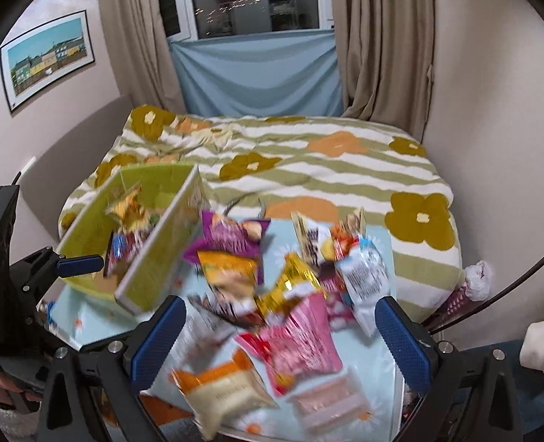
spatial distance the blue cloth near [260, 73] to the spot at pixel [327, 289] (m):
1.53
more distant of the spot at pixel [280, 208] / the lime green box:
spot at pixel [280, 208]
orange chip bag (x, y):
[229, 274]
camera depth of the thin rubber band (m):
not in the image
